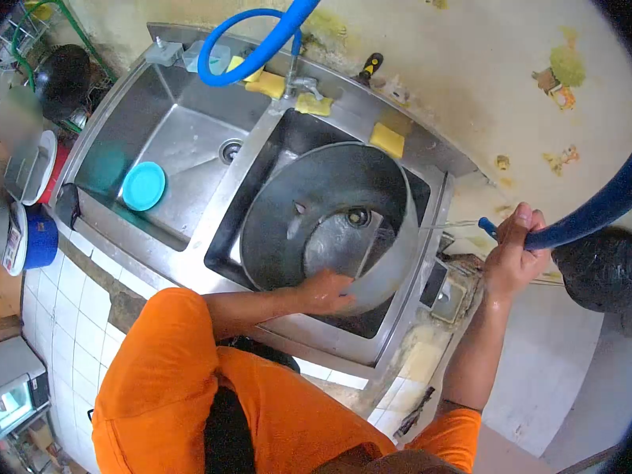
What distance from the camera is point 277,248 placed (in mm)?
787

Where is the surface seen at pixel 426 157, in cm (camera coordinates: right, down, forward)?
(35.3, -25.1, 68.5)

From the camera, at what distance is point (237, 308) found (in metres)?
0.359

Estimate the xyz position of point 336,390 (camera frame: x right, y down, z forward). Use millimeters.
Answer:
(154, 1065, 1447)

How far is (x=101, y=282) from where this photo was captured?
3.758 ft

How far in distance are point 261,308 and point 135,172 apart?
838 millimetres

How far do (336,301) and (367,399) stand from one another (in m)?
1.561

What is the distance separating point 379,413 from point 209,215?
1.907 meters

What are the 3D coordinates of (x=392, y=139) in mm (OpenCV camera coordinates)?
(231, -290, 661)

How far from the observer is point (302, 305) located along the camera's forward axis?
1.359 ft

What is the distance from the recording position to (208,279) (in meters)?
0.533

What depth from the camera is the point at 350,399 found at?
1.454m

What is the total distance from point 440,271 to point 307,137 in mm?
1073

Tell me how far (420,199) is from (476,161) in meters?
0.229

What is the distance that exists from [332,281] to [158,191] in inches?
29.93

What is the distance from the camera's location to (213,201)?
563 mm

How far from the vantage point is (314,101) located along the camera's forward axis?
62.0 cm

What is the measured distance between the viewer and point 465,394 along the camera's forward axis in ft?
0.841
